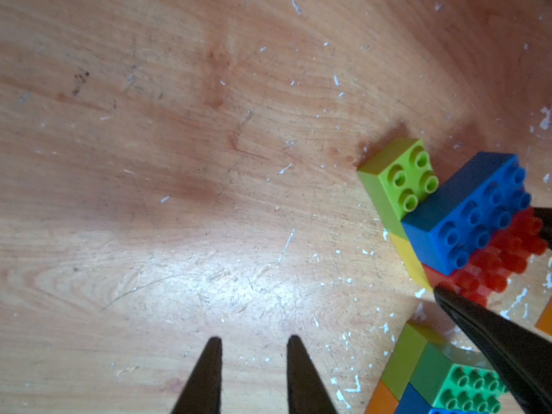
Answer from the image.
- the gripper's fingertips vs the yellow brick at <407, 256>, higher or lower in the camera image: lower
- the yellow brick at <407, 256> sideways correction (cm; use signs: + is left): -10
